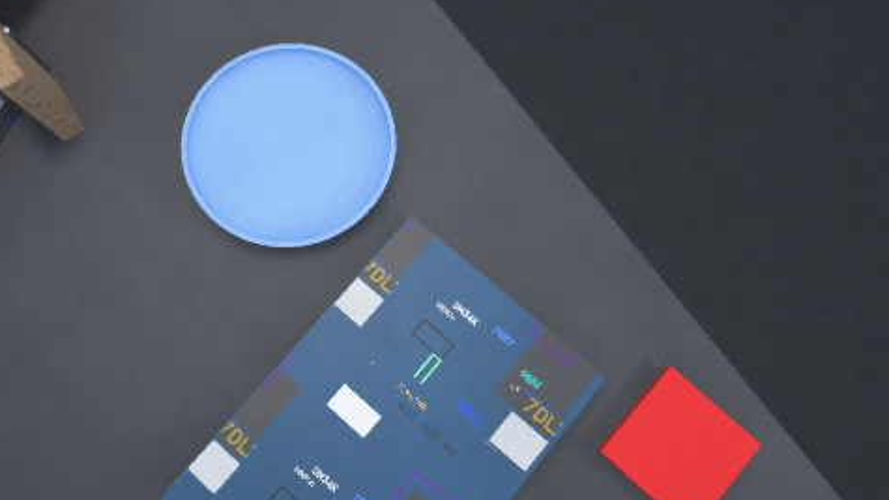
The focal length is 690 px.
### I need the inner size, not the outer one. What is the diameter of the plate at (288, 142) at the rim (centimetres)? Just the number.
13.4

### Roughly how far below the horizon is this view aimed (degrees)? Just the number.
77

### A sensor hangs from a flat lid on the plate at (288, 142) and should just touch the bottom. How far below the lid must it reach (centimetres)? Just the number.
1.0

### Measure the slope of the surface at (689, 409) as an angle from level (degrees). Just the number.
0

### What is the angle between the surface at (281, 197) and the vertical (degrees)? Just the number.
90

